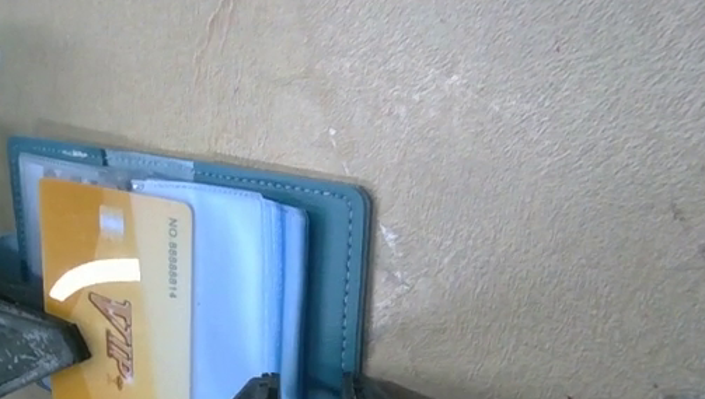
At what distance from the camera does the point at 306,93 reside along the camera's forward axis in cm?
15.1

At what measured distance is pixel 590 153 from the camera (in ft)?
0.371

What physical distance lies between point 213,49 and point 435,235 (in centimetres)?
8.2

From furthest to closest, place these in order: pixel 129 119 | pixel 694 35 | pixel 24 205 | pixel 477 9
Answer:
pixel 24 205, pixel 129 119, pixel 477 9, pixel 694 35

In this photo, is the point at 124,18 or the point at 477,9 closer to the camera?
the point at 477,9

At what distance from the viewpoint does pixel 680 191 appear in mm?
105

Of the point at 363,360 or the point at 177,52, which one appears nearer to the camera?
the point at 363,360

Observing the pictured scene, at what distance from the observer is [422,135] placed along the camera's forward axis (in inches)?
5.23

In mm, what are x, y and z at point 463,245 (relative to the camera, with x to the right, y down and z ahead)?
(23, 10, 130)

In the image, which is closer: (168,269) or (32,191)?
(168,269)

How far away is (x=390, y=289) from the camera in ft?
0.466

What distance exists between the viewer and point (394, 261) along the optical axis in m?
0.141

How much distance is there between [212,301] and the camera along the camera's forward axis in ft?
0.545

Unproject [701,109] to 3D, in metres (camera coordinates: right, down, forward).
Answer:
(0.056, -0.014, 0.102)

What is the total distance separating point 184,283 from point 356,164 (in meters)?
0.064

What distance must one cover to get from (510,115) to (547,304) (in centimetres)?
3.8

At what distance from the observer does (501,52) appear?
0.121m

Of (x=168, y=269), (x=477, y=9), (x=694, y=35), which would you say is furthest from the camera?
(x=168, y=269)

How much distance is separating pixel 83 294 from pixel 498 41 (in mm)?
147

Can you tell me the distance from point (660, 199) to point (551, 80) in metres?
0.029

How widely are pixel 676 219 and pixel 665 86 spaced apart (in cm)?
2.2

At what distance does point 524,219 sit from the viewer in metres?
0.121

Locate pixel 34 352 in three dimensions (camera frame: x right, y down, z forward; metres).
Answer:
(-0.102, 0.049, 0.186)
